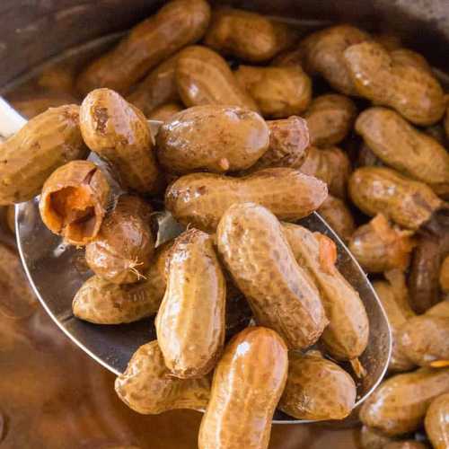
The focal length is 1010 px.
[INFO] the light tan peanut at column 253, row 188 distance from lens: 26 cm
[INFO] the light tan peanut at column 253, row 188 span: 4 cm
